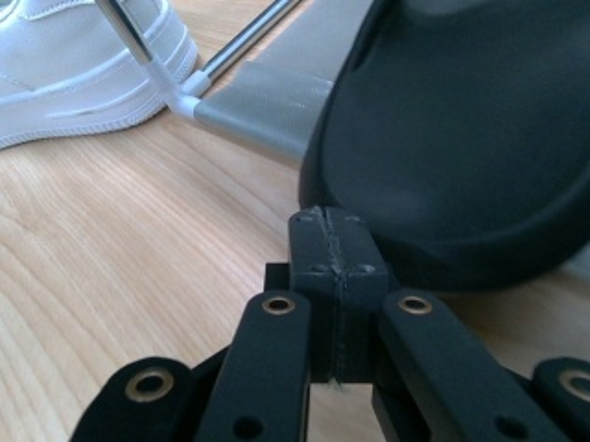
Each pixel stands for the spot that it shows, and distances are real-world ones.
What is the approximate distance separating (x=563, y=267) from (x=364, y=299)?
76 mm

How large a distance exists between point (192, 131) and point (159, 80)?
0.102ft

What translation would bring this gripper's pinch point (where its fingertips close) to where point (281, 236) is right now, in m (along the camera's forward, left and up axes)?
(0.045, 0.013, 0.000)

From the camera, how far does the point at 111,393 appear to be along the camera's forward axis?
0.06 m

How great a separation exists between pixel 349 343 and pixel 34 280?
0.571 feet

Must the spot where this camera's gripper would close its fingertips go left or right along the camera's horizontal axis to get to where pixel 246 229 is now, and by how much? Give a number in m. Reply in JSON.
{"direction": "left", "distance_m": 0.028}

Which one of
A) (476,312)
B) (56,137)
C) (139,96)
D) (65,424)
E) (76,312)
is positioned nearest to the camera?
(476,312)

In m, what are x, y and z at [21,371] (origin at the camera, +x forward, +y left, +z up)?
(0.161, 0.112, -0.061)

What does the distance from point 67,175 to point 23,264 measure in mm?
58

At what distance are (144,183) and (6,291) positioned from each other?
0.08 m

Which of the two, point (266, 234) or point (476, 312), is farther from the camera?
point (266, 234)

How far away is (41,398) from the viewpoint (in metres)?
0.15

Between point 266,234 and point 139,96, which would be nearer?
point 266,234

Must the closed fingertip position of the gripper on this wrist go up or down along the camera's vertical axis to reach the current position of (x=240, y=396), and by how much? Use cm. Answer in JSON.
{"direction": "down", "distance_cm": 1.6}

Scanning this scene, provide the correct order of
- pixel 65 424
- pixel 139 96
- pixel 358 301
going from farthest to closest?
1. pixel 139 96
2. pixel 65 424
3. pixel 358 301

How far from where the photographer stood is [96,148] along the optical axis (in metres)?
0.24

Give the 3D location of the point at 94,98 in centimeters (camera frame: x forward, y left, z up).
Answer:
(21.8, 11.0, 6.8)

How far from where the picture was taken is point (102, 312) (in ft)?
0.54

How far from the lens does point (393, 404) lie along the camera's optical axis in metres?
0.07

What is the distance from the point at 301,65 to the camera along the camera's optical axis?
209mm

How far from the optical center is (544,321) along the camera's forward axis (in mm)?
113

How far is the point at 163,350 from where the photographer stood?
5.75 inches

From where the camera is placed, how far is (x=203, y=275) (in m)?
0.16

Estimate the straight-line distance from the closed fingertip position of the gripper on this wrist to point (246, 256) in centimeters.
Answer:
5.3

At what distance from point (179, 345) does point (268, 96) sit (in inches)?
4.84

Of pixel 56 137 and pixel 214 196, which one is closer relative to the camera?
pixel 214 196

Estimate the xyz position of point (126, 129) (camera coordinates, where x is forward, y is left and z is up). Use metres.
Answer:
(0.237, 0.101, 0.055)
